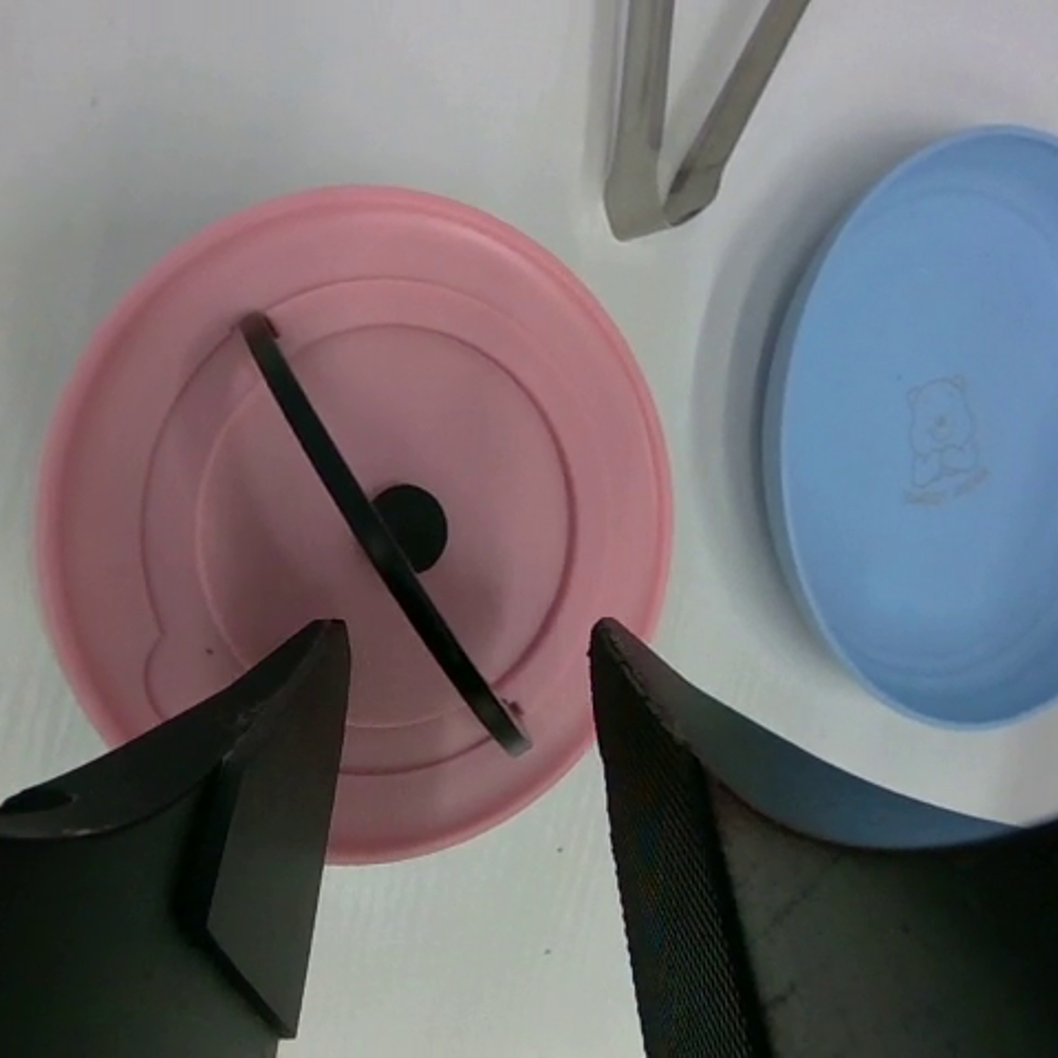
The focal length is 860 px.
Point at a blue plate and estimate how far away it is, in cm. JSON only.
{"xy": [955, 441], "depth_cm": 30.2}
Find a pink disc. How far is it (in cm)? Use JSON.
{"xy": [459, 364], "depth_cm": 15.5}
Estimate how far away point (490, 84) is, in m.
0.230
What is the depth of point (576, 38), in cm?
23.8
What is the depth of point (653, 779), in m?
0.097
